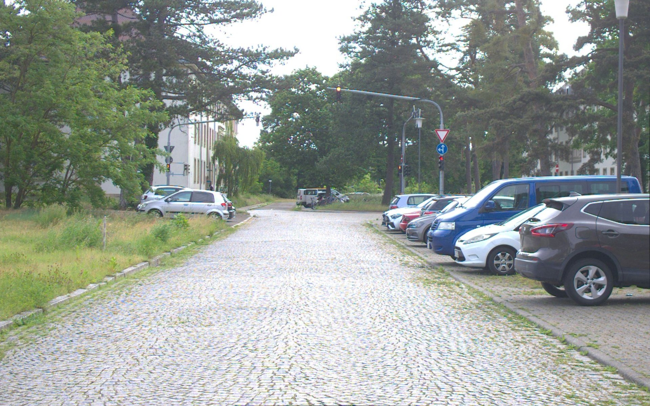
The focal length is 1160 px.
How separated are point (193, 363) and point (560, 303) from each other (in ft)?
27.1

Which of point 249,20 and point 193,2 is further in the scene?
point 249,20

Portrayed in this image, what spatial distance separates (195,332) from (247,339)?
0.85m

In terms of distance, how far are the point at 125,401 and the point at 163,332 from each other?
4076 millimetres

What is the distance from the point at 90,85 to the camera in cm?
4458

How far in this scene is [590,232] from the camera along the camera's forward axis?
53.2ft

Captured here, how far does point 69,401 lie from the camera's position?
847 cm

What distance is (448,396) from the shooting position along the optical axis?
8675 mm

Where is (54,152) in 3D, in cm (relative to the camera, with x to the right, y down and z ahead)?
(-1107, -192, 4783)

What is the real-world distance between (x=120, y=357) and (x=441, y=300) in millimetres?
7056

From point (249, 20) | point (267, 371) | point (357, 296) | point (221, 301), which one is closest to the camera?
point (267, 371)

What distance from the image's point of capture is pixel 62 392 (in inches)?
344

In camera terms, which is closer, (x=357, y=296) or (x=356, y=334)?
(x=356, y=334)

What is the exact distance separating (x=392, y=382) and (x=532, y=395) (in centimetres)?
112

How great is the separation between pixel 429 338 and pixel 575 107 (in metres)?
37.3

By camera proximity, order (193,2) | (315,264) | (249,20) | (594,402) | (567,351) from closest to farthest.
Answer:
(594,402) < (567,351) < (315,264) < (193,2) < (249,20)

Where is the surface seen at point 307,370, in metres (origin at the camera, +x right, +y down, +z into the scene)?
(-0.13, 1.42, 9.68)

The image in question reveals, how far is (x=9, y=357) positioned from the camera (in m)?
10.9

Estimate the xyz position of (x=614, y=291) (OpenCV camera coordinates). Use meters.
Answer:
(4.09, 1.29, 16.22)

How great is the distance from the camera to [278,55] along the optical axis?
2738 inches

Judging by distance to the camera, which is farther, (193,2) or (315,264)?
(193,2)

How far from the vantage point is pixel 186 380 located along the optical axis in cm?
928

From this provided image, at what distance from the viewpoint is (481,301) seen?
57.6ft
